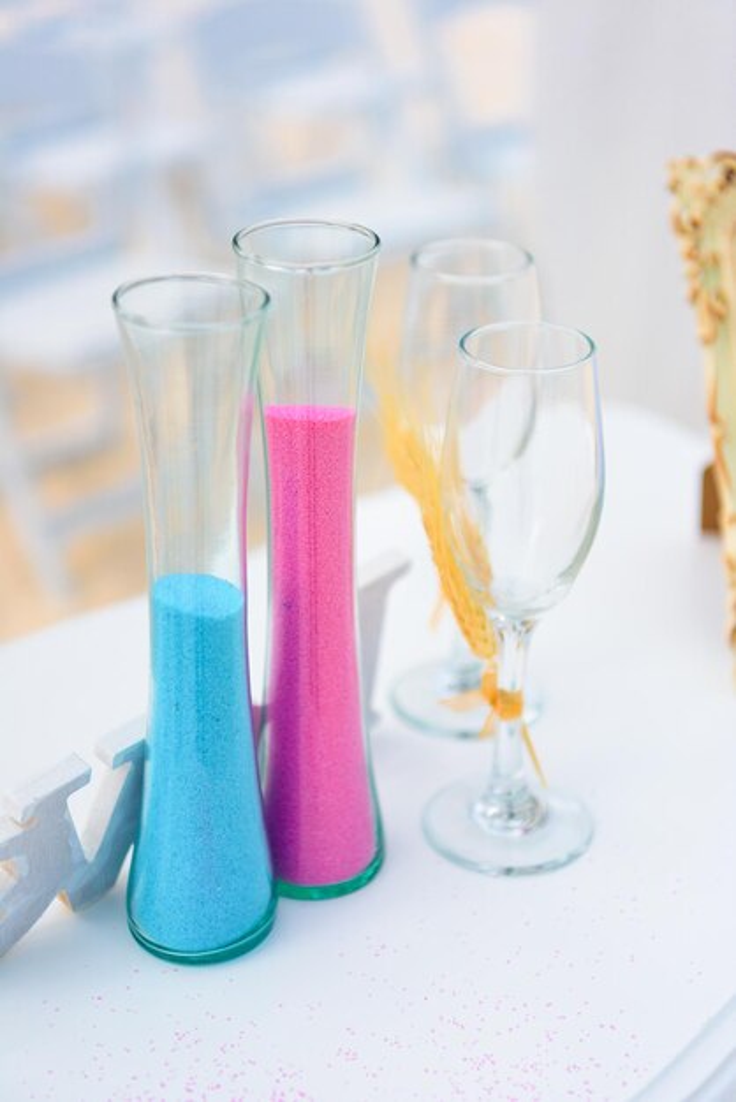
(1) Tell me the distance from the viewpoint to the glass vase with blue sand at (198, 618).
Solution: From the viewpoint of this photo, the glass vase with blue sand at (198, 618) is 0.754 meters away.
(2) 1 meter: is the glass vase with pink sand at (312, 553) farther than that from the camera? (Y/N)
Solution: N
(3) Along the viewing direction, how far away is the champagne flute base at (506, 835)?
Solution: In this image, the depth of the champagne flute base at (506, 835) is roughly 0.862 meters.
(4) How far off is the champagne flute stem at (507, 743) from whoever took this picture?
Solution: The champagne flute stem at (507, 743) is at a depth of 0.852 meters.
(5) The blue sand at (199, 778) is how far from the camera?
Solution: The distance from the camera to the blue sand at (199, 778) is 0.773 meters.
